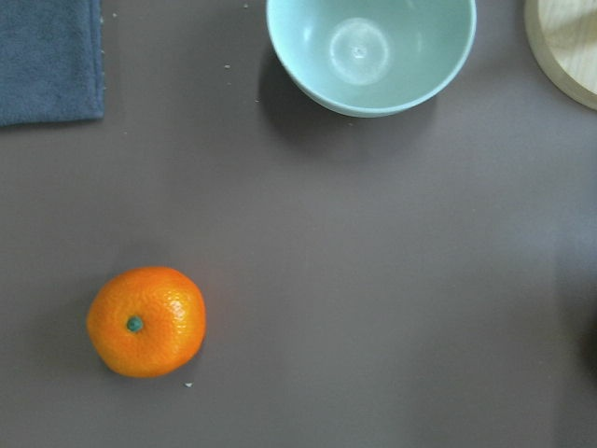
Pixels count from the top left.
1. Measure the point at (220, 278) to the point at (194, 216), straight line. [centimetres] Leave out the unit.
5.1
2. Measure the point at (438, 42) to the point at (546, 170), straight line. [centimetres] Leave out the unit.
12.8
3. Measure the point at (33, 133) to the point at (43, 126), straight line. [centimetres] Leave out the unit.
0.9
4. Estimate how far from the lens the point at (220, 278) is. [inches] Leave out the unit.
12.6
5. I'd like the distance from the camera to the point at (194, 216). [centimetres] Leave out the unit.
32.3
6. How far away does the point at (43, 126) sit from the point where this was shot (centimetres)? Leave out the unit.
32.7
